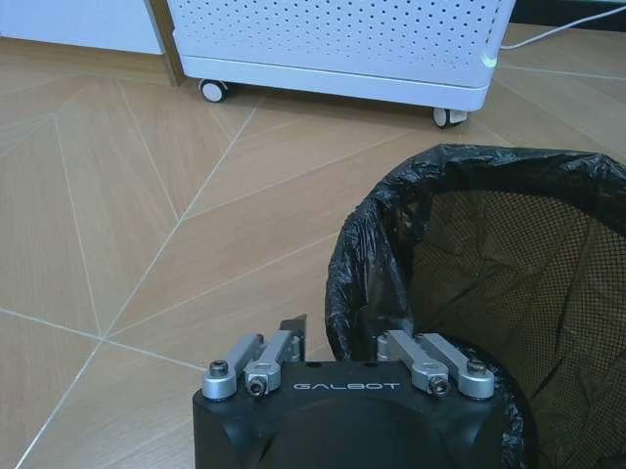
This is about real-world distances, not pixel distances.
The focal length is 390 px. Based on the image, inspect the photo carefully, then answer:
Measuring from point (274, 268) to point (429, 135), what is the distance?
39.1cm

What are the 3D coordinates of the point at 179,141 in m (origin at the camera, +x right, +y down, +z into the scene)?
(-0.252, -0.183, 0.716)

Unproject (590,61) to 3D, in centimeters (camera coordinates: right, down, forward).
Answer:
(61.5, -39.8, 85.0)

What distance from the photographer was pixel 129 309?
1.632 feet

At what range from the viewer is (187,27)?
2.207 feet

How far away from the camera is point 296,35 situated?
0.629 meters

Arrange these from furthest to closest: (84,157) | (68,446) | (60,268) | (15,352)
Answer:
(84,157) → (60,268) → (15,352) → (68,446)

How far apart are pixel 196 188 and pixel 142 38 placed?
0.356 metres

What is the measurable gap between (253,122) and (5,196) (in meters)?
0.441

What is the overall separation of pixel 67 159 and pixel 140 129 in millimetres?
139

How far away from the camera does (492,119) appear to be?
72.8cm

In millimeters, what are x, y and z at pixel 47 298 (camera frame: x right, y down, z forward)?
(-358, 80, 511)

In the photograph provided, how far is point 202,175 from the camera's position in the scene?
2.145 feet

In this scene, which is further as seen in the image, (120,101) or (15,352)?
(120,101)

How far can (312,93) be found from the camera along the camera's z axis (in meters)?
0.800

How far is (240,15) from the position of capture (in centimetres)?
63.0

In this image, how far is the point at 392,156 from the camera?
2.191ft

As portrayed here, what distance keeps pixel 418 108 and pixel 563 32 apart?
20.12 inches

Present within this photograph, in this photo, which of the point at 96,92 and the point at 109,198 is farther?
the point at 96,92

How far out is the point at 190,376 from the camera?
0.440m

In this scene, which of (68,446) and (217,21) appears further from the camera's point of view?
(217,21)

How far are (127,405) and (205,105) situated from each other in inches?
23.12

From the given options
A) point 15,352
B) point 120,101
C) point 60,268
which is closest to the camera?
point 15,352
